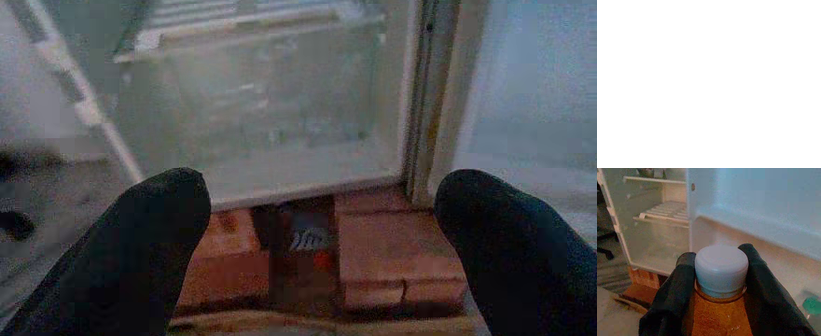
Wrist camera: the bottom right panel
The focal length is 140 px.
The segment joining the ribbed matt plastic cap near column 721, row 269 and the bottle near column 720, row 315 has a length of 31 millimeters.
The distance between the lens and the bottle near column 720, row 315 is 81 millimeters.
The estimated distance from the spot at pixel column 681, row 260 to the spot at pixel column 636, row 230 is 724 millimeters.
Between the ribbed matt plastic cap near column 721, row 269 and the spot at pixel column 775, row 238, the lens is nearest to the ribbed matt plastic cap near column 721, row 269.
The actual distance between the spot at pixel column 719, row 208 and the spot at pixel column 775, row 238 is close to 164 millimeters.
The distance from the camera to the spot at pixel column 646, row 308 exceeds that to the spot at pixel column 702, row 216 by 458 millimeters.
